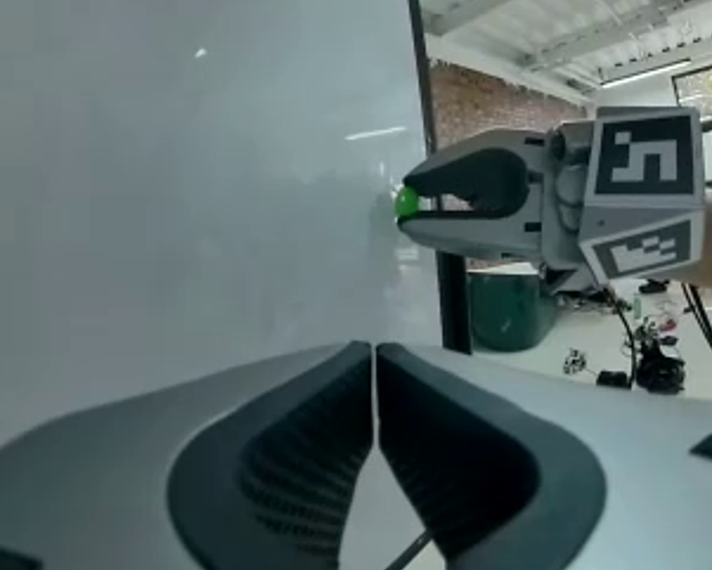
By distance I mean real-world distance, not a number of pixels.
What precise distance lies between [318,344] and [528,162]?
19.9cm

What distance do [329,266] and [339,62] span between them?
0.170m

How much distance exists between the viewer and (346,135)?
0.272 m

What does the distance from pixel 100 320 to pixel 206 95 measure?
141 mm

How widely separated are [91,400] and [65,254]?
76 mm

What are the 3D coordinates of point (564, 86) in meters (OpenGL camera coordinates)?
(2.884, 2.532, -3.855)

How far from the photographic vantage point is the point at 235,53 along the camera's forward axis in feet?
0.637

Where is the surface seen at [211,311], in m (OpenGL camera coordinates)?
(-0.085, -0.018, -0.213)

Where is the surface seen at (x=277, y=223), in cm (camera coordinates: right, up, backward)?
(-5.3, 4.0, -23.8)

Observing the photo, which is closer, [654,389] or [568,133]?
[568,133]

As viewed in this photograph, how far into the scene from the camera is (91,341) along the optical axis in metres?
0.167

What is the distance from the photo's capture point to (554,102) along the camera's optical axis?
398.4 cm

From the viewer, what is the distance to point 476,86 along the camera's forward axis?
3104 millimetres

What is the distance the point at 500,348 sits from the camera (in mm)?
3001

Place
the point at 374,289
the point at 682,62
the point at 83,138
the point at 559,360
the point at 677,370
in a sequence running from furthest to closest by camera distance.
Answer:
the point at 682,62, the point at 559,360, the point at 677,370, the point at 374,289, the point at 83,138

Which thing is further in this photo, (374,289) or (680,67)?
(680,67)

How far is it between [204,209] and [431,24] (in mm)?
3716

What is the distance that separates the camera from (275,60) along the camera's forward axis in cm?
21.6

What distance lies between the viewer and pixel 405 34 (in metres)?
0.312

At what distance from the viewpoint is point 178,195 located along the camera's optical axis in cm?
18.9

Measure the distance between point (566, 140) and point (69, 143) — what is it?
0.278 meters

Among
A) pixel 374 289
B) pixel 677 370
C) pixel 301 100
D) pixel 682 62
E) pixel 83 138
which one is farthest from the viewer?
pixel 682 62

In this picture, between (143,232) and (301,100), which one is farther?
(301,100)
